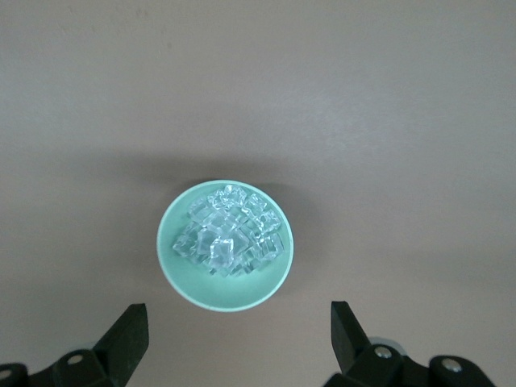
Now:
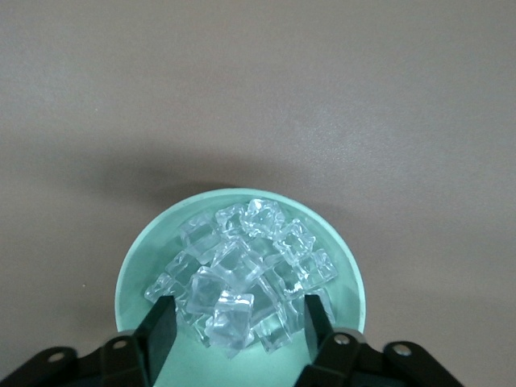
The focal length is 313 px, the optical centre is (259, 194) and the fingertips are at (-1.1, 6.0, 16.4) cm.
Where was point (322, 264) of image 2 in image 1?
[271, 218]
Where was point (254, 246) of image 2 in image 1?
[232, 212]
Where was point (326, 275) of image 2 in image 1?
[274, 224]
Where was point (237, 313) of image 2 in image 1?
[223, 248]
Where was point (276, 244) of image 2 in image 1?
[243, 209]
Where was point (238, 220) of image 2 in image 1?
[219, 198]
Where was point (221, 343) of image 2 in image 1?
[217, 267]
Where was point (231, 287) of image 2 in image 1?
[220, 236]
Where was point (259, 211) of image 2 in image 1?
[230, 192]
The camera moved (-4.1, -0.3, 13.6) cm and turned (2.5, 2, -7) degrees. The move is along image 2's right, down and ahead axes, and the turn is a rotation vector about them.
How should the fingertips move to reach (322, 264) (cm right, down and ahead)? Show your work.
Match in image 1: (271, 218)
Lens distortion: small
Corrected for the turn = (271, 218) rotated by (-2.5, -2, 7) degrees = (256, 232)
Disparity in x = 256 - 322 = -66 px
Pixels from centre = 256 - 259 = -3 px
Depth = (focal length × move right - pixels from centre × move ahead) / disparity = (313 × (-4.1) - (-3) × 13.6) / (-66) = (-1283.3 - (-40.8)) / (-66) = -1242.5 / (-66) = 18.8 cm
Right of the camera = (x - centre x) × depth / focal length = (322 - 259) × 18.8 / 313 = 3.8 cm
Down from the camera = (y - centre y) × depth / focal length = (264 - 194) × 18.8 / 313 = 4.2 cm
Offset = (right, down, depth) - fingertips = (3.8, 4.2, 18.8) - (-1.1, 6.0, 16.4) = (4.9, -1.8, 2.4) cm
Between the fingers? no
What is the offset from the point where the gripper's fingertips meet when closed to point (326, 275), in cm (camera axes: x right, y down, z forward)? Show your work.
Match in image 1: (274, 224)
Lens distortion: small
Corrected for the turn = (274, 224) rotated by (-2.5, -2, 7) degrees = (259, 239)
Disparity in x = 259 - 326 = -67 px
Pixels from centre = 259 - 259 = 0 px
Depth = (focal length × move right - pixels from centre × move ahead) / disparity = (313 × (-4.1) - 0 × 13.6) / (-67) = (-1283.3 - 0) / (-67) = -1283.3 / (-67) = 19.2 cm
Right of the camera = (x - centre x) × depth / focal length = (326 - 259) × 19.2 / 313 = 4.1 cm
Down from the camera = (y - centre y) × depth / focal length = (275 - 194) × 19.2 / 313 = 5.0 cm
Offset = (right, down, depth) - fingertips = (4.1, 5.0, 19.2) - (-1.1, 6.0, 16.4) = (5.2, -1.0, 2.8) cm
Between the fingers? no
